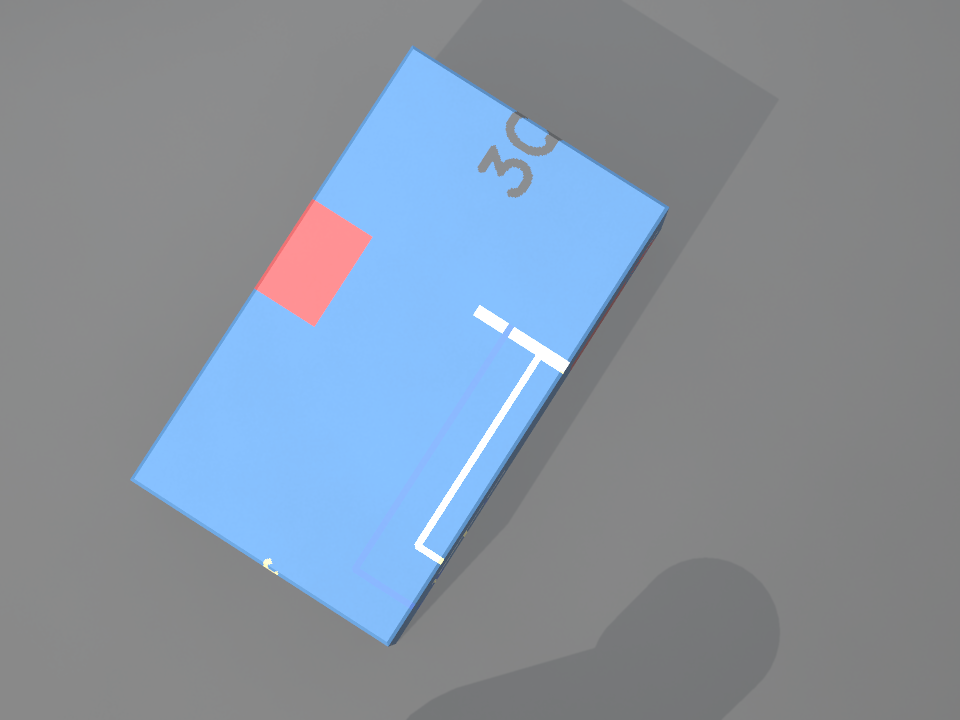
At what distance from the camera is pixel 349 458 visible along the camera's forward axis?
0.641m

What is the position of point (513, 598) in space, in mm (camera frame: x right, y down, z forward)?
(8, 58, 681)

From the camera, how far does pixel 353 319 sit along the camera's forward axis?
64.4 cm

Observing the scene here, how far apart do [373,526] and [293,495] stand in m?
0.020

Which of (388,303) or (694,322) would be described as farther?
(694,322)

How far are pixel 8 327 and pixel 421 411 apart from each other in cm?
11.5

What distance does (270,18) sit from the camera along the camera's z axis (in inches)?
27.31

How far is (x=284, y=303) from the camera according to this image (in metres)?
0.645

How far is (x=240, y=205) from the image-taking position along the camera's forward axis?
69.0 cm

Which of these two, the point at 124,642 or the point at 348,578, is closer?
the point at 348,578

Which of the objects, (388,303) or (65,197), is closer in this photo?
(388,303)

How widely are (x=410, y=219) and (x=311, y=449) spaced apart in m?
0.058

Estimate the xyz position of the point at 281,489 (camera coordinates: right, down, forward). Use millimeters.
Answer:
(-46, 30, 641)

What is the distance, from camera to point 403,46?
0.693m

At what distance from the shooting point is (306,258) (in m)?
0.645

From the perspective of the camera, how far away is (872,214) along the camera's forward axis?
0.687 meters

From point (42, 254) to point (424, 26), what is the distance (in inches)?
4.36

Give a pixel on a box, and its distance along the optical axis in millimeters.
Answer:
[401, 346], 643 millimeters
